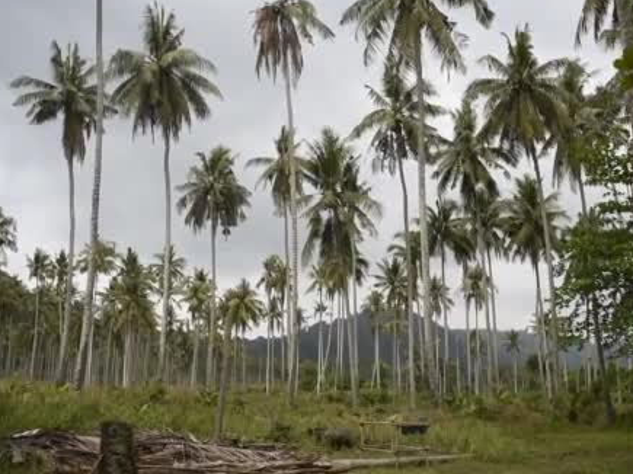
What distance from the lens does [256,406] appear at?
24.2 metres

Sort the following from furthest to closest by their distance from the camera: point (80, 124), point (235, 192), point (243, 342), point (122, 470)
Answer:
point (243, 342), point (235, 192), point (80, 124), point (122, 470)

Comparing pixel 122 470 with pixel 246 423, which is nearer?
pixel 122 470

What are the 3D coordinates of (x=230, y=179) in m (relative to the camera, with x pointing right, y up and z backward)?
(-4.95, 3.33, -34.89)

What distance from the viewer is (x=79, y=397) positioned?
15.6 metres

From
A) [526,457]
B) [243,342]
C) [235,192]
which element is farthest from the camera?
[243,342]

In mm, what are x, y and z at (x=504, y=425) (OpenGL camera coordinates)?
(6640, -6663, -20836)

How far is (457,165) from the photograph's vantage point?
31.9 m

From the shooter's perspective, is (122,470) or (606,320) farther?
(606,320)

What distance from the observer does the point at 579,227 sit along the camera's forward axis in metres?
17.6

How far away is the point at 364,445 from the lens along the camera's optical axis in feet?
46.9

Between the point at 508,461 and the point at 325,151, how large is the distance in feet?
67.8

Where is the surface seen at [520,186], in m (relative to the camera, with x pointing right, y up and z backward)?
(11.97, 2.95, -34.50)

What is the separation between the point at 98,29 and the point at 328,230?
46.4 feet

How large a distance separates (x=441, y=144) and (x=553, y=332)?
34.2 ft

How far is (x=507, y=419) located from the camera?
22.1 metres

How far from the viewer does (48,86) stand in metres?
28.2

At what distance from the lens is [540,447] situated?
1615cm

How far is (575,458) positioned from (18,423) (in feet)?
38.6

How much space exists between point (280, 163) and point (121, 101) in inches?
318

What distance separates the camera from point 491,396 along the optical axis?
96.8ft

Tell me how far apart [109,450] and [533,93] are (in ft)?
81.1
